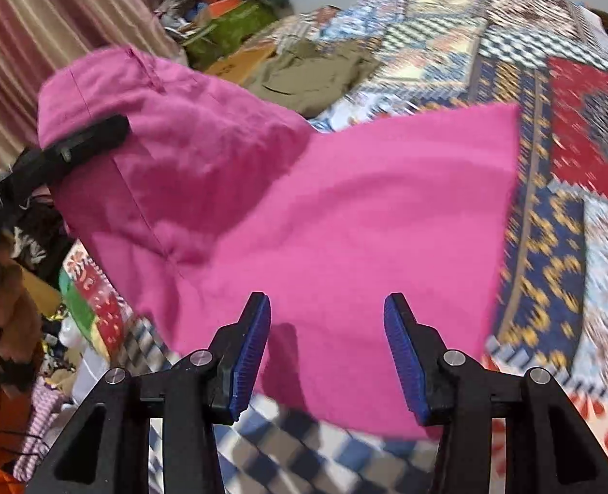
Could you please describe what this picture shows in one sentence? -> A robot's gripper is in front of a bright pink piece of fabric held up over a bed with a patchwork-patterned cover, while another black gripper holds the fabric at the left.
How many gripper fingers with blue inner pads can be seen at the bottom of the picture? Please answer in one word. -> Two
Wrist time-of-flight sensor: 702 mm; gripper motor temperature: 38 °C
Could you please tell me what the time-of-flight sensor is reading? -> 702 mm
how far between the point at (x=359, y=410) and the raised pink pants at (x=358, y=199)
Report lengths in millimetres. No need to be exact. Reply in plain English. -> distance from the point at (x=359, y=410) to the raised pink pants at (x=358, y=199) is roughly 120 mm
